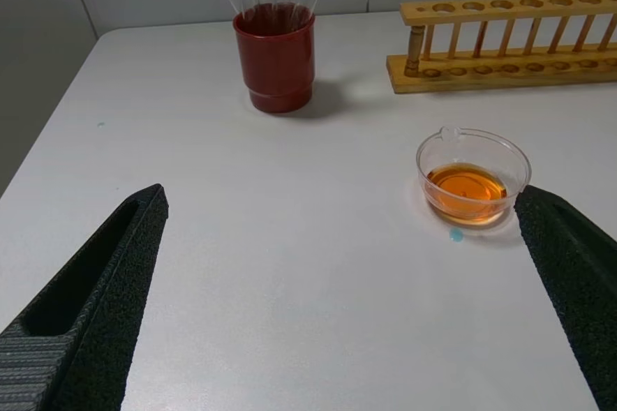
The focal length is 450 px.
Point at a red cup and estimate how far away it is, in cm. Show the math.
Pixel: (276, 54)
Opposite edges: (272, 112), (274, 5)
Span in pixels = sqrt((274 - 272)**2 + (112 - 5)**2) = 107 px
Physical span ~ 11.0 cm
Depth = focal length * physical span / span in pixels = 450 * 11.0 / 107 = 46.3 cm
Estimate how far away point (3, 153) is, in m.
0.866
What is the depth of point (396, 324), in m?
0.311
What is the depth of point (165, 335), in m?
0.314
